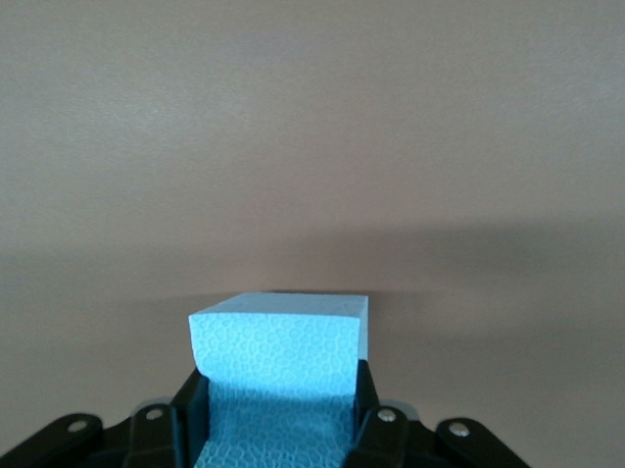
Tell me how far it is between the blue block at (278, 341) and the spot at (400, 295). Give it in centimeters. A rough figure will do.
About 10 centimeters
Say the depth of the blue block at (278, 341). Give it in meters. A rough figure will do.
About 0.13 meters
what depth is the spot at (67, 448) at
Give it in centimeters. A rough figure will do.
About 10 centimeters
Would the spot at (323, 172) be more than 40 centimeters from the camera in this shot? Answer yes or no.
No
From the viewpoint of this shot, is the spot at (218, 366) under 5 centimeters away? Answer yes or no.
No
